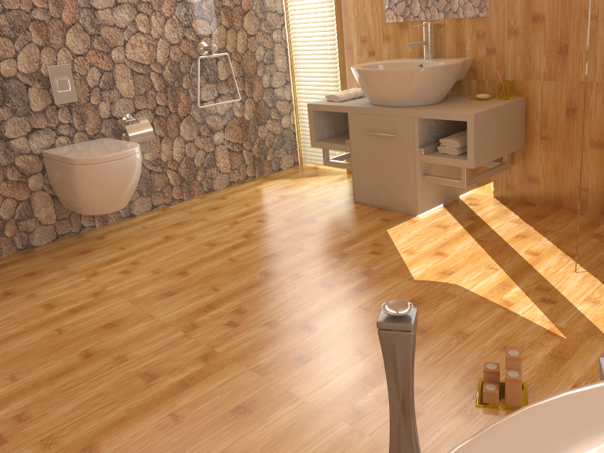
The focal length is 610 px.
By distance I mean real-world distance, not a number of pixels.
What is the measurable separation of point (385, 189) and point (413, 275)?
0.91 m

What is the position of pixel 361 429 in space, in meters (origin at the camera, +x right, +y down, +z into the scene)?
(0.16, 0.55, 1.65)

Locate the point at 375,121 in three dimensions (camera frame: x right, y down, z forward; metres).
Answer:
(0.40, -0.57, 3.25)

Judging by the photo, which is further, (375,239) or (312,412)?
(375,239)

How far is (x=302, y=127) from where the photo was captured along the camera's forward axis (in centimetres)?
442

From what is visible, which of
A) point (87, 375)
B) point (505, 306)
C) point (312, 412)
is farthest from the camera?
point (505, 306)

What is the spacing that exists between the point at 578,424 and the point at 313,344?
5.11ft

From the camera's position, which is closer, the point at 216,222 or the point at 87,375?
the point at 87,375

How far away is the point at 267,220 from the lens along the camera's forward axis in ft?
11.1

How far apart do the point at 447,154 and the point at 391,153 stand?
1.05 ft

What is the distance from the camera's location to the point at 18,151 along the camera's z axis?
316cm

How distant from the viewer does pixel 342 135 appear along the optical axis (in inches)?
148

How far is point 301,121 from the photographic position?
4.43m

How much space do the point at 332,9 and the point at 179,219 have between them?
5.51ft

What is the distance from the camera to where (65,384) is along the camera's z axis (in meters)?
2.02

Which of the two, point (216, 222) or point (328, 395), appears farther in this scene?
point (216, 222)

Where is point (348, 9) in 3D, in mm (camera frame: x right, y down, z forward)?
(294, -1376, 3795)

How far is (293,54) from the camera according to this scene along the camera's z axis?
4.28m

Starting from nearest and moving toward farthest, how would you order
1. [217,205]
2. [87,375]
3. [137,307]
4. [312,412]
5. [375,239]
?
[312,412]
[87,375]
[137,307]
[375,239]
[217,205]

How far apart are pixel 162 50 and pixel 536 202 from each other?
7.61 ft

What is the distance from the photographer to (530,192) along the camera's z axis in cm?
325

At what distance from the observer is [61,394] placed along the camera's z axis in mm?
1963

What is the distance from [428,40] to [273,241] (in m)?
1.43
